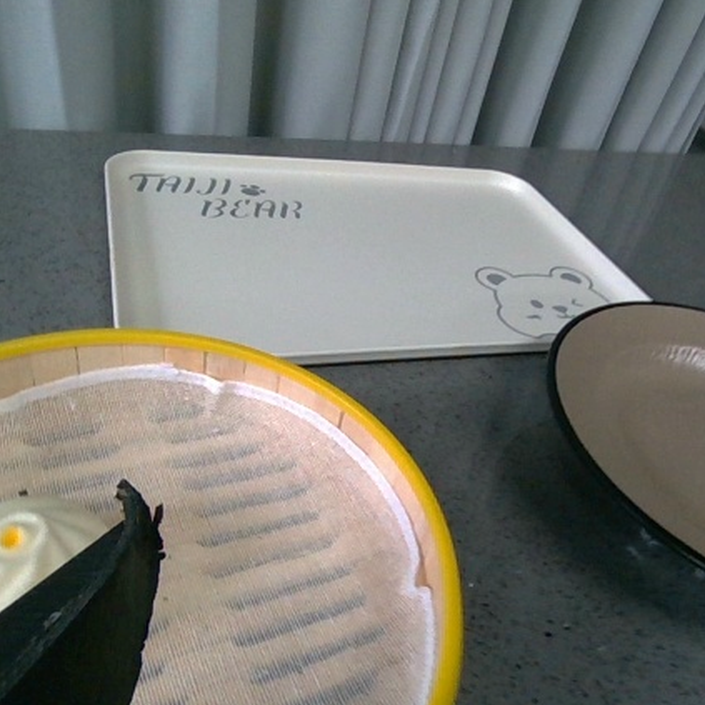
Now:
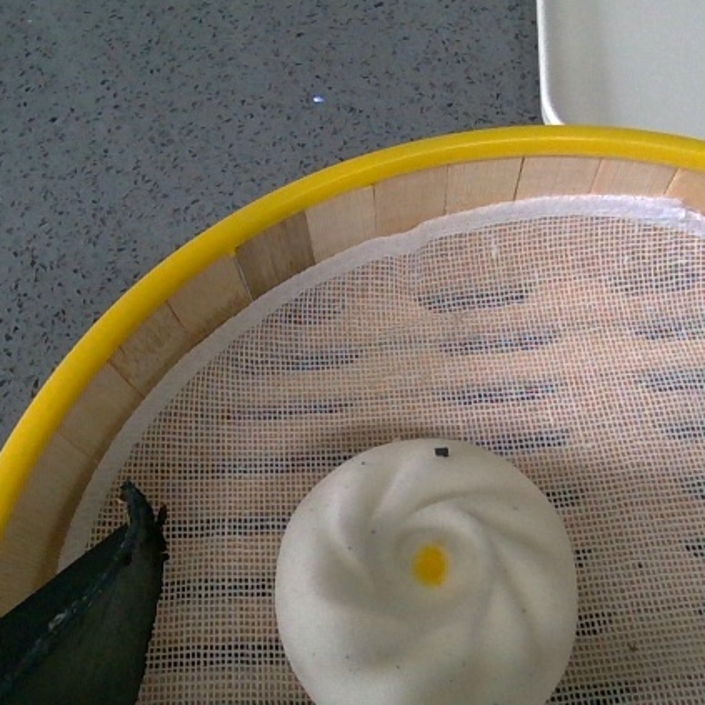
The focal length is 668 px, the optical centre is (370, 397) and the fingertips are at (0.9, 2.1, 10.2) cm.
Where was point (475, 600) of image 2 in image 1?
[38, 550]
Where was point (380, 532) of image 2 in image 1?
out of view
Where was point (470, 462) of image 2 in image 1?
[43, 499]
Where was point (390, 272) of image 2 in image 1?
[1, 425]
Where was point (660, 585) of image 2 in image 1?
[182, 564]
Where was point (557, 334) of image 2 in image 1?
[117, 448]
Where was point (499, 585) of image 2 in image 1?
[53, 542]
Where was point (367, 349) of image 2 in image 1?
out of view
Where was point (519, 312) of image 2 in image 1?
[92, 439]
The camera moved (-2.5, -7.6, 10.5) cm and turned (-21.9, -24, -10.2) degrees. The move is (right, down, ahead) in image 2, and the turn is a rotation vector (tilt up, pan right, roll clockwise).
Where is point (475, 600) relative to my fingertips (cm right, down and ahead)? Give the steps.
Same point in image 1: (38, 550)
Lens distortion: small
With the camera's turn undone = (38, 550) rotated by (21.9, 24, 10.2) degrees = (346, 255)
Parallax in y = 255 − 600 = -345 px
Pixels from centre = 255 − 397 = -142 px
Depth = (focal length × move down − pixels from centre × move ahead) ÷ parallax = (668 × (-7.6) − (-142) × 10.5) ÷ (-345) = (-5076.8 − (-1491)) ÷ (-345) = -3585.8 ÷ (-345) = 10.4 cm
Right of the camera = (x − centre x) × depth ÷ focal length = (475 − 370) × 10.4 ÷ 668 = 1.6 cm
Down from the camera = (y − centre y) × depth ÷ focal length = (600 − 397) × 10.4 ÷ 668 = 3.2 cm
Offset = (right, down, depth) − fingertips = (1.6, 3.2, 10.4) − (0.9, 2.1, 10.2) = (0.7, 1.1, 0.2) cm
Between the fingers? maybe
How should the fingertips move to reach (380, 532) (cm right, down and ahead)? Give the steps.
Same point in image 1: out of view, so can't triangulate
Depth ≈ 11.2 cm
Right of the camera = (x − centre x) × depth ÷ focal length = (380 − 370) × 11.2 ÷ 668 = 0.2 cm
Down from the camera = (y − centre y) × depth ÷ focal length = (532 − 397) × 11.2 ÷ 668 = 2.3 cm
Offset = (right, down, depth) − fingertips = (0.2, 2.3, 11.2) − (0.9, 2.1, 10.2) = (-0.7, 0.2, 1.0) cm
Between the fingers? maybe
